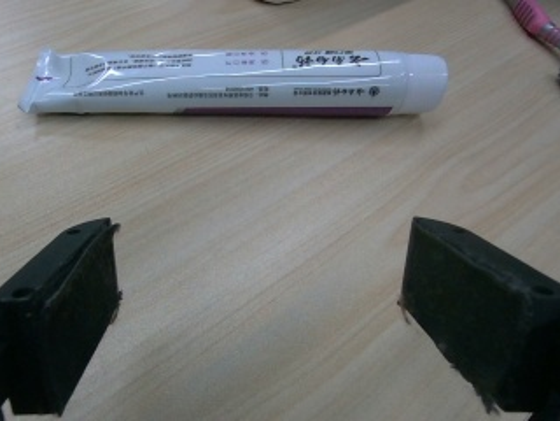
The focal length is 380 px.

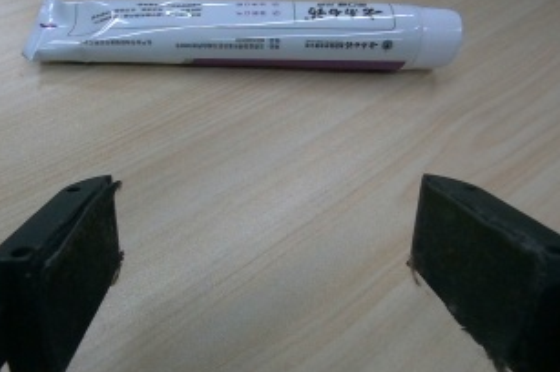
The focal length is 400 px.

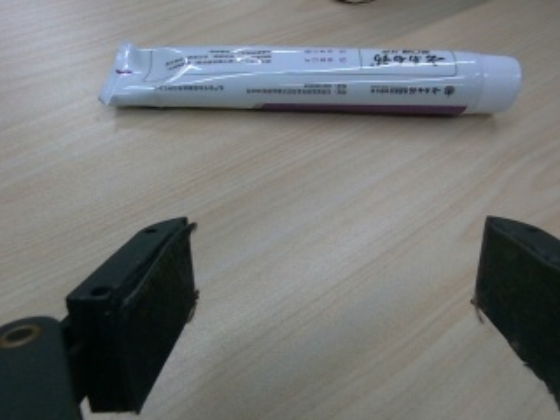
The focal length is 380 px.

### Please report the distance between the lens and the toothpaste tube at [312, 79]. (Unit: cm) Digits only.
17.7

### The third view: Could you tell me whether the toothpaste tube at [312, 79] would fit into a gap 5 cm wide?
yes

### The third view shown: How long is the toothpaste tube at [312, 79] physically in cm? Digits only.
20.0

